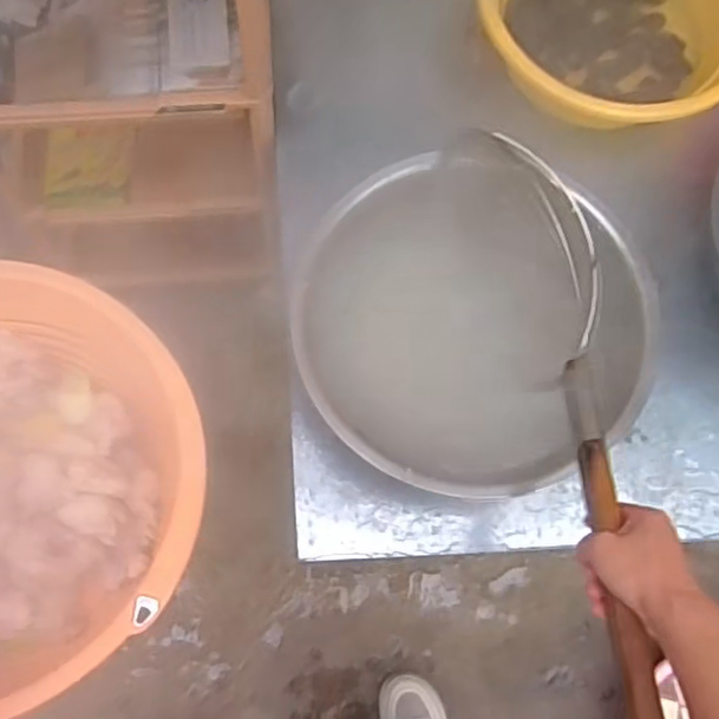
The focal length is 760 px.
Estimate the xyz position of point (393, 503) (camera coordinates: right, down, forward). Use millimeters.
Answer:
(37, 170, 873)

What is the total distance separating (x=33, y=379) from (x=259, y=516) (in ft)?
2.59

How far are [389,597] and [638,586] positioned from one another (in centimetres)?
89.7

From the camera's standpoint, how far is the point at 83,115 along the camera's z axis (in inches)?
35.70

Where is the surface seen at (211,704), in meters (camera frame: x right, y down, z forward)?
(-0.266, 0.619, 1.296)

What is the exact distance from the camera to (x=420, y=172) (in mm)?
855

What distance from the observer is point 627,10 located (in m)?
1.06

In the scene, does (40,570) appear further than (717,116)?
No

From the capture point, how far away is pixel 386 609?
4.480 feet

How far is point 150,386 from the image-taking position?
59.2 centimetres

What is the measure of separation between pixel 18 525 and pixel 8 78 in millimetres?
582

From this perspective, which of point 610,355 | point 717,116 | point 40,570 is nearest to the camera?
point 40,570

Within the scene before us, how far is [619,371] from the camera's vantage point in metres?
0.81

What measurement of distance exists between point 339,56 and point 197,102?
18.3 centimetres

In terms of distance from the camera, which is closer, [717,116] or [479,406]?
[479,406]

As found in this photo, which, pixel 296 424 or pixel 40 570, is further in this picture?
pixel 296 424

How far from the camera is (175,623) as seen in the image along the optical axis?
51.81 inches

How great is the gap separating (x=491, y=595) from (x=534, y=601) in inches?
3.09

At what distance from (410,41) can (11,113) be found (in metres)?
0.48

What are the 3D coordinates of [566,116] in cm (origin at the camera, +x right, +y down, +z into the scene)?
(24.2, -28.5, 95.1)

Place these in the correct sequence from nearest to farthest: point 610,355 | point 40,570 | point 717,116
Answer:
1. point 40,570
2. point 610,355
3. point 717,116

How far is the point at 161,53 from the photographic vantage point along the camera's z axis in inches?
37.85

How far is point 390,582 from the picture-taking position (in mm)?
1382
